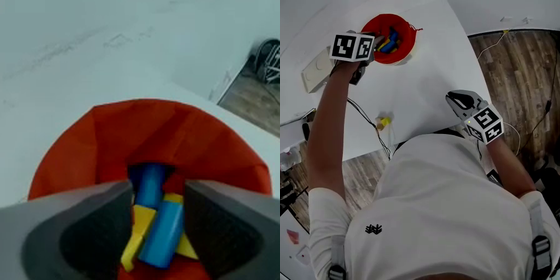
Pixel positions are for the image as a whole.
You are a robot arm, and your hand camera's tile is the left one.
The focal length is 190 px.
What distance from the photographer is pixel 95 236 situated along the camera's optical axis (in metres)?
0.093

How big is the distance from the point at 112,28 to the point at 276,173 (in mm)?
396

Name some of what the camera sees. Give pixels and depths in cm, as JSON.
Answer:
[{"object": "blue block", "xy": [159, 229], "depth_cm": 17.6}, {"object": "red liner", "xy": [129, 136], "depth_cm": 19.0}]

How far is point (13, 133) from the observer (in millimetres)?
213

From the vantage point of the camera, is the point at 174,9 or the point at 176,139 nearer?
the point at 176,139

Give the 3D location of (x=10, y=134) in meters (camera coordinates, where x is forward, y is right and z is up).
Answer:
(0.212, -0.157, 0.000)

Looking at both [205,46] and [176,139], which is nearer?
[176,139]

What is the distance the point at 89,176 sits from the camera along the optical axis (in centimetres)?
16.0

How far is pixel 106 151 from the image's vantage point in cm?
18.9

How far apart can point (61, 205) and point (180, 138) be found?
0.128m

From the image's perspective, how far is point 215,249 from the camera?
9.0 cm

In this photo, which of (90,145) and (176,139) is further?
(176,139)

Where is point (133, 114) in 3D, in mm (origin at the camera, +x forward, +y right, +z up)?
(182, -7, 25)

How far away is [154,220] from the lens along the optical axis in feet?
0.609

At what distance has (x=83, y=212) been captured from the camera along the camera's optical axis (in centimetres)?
8.6

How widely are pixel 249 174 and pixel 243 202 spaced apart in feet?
0.241

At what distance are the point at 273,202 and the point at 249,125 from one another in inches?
14.72

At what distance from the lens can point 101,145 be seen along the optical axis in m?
0.180
